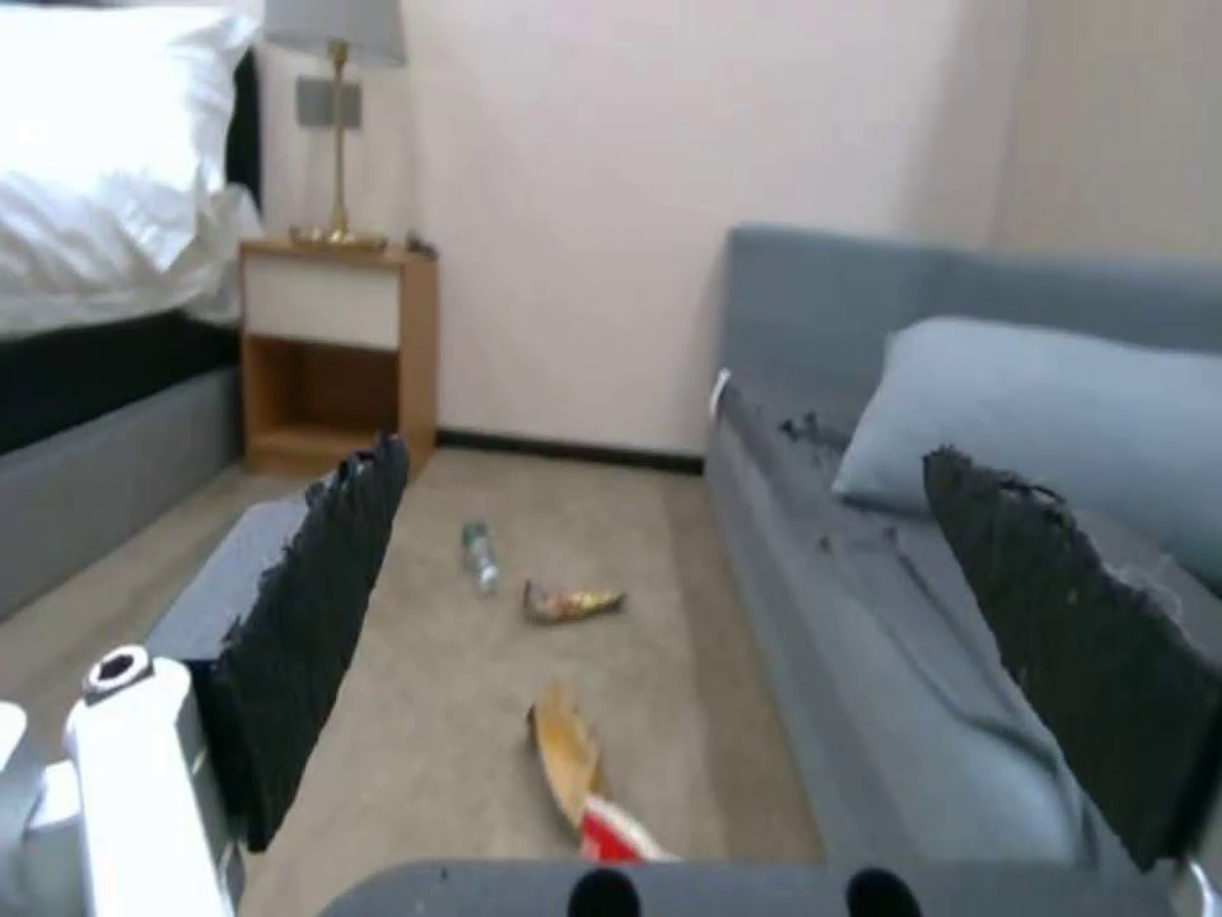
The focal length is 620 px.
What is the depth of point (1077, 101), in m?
1.481
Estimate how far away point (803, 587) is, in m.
0.793
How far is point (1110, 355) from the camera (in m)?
0.834
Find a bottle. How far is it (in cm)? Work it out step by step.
Position in the image: (477, 539)
Edge pixels: (471, 523), (487, 592)
Size in the image = sqrt((487 - 471)**2 + (592 - 523)**2) = 71 px
Physical size ~ 13.8 cm
Distance = focal length * physical size / size in the image = 620 * 13.8 / 71 = 120.5 cm
